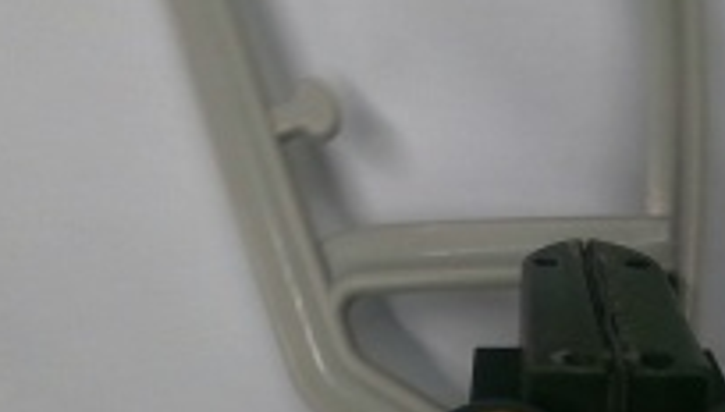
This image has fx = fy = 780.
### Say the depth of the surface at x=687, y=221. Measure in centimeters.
11.4 cm

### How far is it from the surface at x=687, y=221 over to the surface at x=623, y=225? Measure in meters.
0.019 m

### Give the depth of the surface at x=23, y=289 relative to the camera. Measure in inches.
5.6 in

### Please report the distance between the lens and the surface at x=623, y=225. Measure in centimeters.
10.2 cm

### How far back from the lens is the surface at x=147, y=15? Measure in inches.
5.9 in

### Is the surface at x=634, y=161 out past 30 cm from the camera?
no

